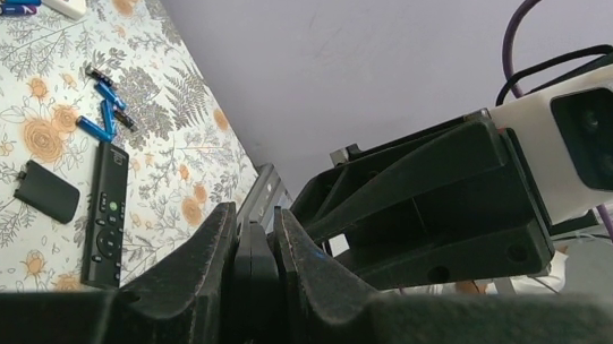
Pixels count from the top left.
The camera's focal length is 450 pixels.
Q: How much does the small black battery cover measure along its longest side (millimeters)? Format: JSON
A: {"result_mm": 57}
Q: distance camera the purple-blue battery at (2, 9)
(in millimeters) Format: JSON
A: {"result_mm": 416}
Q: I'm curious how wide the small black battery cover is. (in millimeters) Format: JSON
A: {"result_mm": 36}
